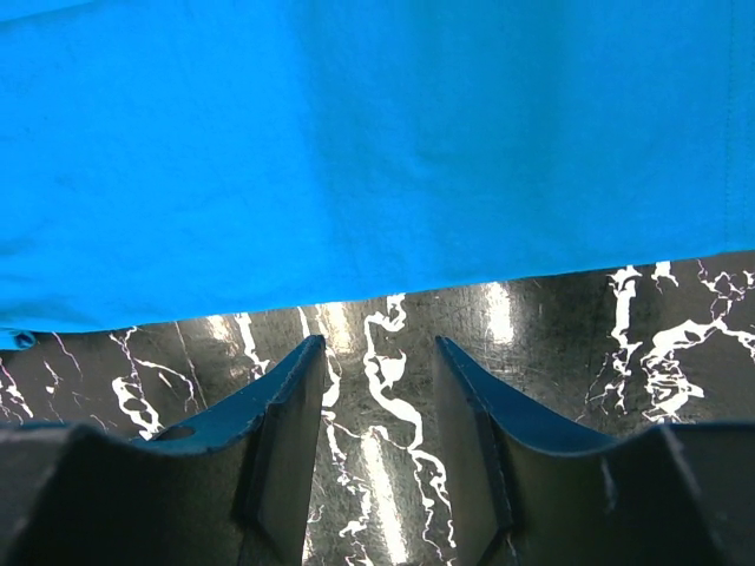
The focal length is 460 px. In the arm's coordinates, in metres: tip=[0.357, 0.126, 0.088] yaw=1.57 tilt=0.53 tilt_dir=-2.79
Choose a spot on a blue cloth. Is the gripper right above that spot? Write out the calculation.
Blue cloth: at (221, 156)
Where the gripper would land: (410, 272)
Error right in the picture ≈ -0.088 m
Error up in the picture ≈ 0.052 m
Picture right, in the arm's axes = (cos(yaw), sin(yaw)) = (cos(1.57), sin(1.57)) = (0.001, 1.000)
Picture up, in the arm's axes = (-sin(yaw), cos(yaw)) = (-1.000, 0.001)
Move = error right * picture right + error up * picture up = -0.088 * (0.001, 1.000) + 0.052 * (-1.000, 0.001) = (-0.052, -0.088) m
Target = tip + move = (0.357, 0.126) + (-0.052, -0.088) = (0.305, 0.038) m
Distance to move = sqrt((-0.052)^2 + (-0.088)^2) = 0.102 m
Lined up (within 0.02 m)? 0.102 >= 0.02, so no
